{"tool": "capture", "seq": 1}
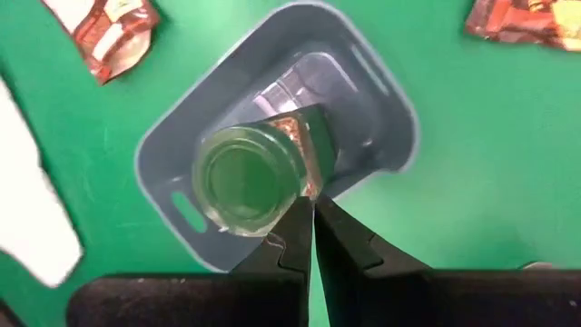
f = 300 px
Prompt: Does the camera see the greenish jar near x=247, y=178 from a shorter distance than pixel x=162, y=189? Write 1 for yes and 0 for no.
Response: 1

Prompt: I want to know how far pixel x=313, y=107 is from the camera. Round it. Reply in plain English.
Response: 20 centimeters, roughly.

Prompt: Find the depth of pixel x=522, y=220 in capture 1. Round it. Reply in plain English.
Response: I'd say 20 centimeters.

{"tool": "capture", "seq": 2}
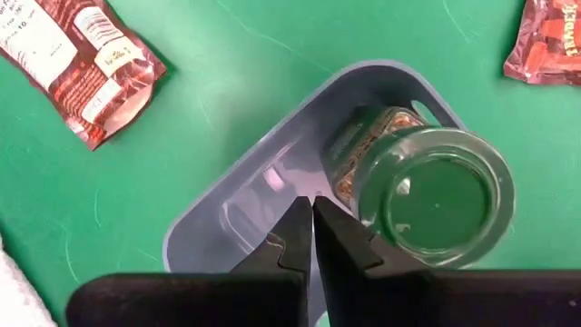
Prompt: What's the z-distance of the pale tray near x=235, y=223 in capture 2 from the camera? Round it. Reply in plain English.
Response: Close to 20 centimeters.

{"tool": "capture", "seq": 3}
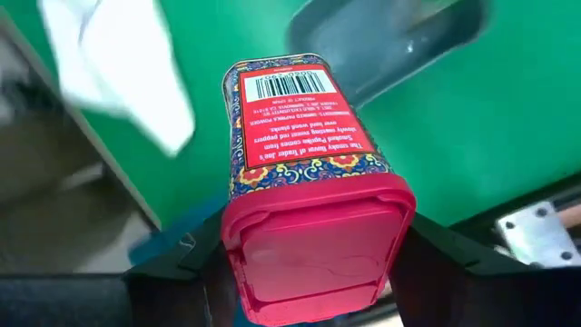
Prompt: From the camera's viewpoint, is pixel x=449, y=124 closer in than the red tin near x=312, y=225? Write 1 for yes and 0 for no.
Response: 0

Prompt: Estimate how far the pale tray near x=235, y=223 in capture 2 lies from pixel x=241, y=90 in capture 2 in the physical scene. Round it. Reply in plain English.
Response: approx 9 centimeters

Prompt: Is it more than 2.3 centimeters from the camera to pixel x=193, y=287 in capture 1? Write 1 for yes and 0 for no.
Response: 1

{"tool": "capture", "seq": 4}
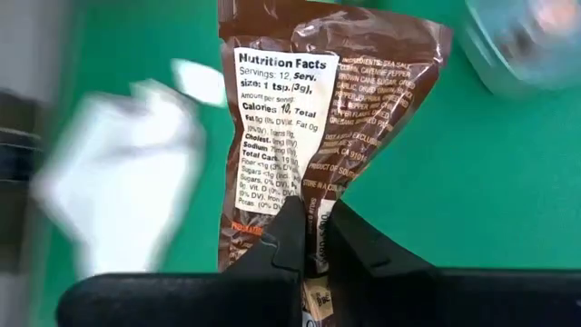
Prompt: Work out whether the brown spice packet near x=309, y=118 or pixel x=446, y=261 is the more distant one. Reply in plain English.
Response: That's pixel x=446, y=261.

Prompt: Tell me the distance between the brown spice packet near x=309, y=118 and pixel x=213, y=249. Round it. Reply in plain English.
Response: I get 25 centimeters.

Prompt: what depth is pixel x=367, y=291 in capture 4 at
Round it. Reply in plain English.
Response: Roughly 6 centimeters.

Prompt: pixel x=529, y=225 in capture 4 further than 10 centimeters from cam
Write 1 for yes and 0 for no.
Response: 1

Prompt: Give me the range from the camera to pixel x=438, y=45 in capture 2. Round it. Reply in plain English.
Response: It's about 18 centimeters away.

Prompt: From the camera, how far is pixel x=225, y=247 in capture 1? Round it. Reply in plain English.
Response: About 20 centimeters.

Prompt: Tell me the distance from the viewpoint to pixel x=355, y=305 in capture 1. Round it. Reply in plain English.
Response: About 6 centimeters from the camera.

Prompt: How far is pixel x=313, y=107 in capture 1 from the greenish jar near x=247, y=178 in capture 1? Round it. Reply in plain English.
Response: roughly 9 centimeters

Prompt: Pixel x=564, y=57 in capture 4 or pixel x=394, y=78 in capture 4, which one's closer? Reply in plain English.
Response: That's pixel x=394, y=78 in capture 4.

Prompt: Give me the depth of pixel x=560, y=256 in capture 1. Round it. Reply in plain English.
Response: Depth: 20 centimeters.

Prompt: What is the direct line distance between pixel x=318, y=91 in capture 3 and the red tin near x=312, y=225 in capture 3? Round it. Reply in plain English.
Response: Roughly 5 centimeters.

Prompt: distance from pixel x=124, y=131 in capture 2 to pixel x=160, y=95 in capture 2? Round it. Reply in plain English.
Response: roughly 4 centimeters

